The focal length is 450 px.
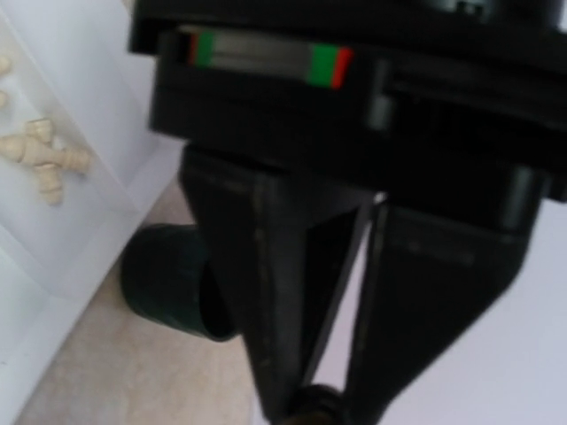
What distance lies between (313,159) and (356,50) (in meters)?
0.017

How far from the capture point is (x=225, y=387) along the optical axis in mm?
496

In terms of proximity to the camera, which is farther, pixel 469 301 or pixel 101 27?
pixel 101 27

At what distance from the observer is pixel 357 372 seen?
82mm

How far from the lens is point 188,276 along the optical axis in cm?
30.9

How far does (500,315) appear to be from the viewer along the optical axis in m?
0.464

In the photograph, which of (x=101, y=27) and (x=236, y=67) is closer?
(x=236, y=67)

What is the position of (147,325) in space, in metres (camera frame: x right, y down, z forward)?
(-0.115, 0.099, 0.381)

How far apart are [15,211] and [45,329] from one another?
0.259 ft

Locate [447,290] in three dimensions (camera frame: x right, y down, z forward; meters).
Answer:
(0.024, 0.011, 0.061)

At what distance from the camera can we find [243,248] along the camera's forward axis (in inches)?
3.19

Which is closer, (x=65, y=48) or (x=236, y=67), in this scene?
(x=236, y=67)

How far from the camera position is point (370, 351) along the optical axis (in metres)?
0.077

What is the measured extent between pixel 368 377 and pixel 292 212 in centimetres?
3.4

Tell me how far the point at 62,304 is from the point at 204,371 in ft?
0.711

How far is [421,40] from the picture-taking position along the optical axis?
0.181 feet

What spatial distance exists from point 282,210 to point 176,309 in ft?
0.852

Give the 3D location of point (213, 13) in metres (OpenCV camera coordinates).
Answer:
(-0.011, -0.033, 0.071)

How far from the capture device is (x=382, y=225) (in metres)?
0.063

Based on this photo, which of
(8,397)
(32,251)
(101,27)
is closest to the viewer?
(8,397)

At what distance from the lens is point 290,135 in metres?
0.067

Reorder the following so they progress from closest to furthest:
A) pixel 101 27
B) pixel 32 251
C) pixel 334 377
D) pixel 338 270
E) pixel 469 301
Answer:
pixel 469 301 → pixel 338 270 → pixel 32 251 → pixel 101 27 → pixel 334 377

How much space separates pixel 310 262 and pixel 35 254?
23.0cm
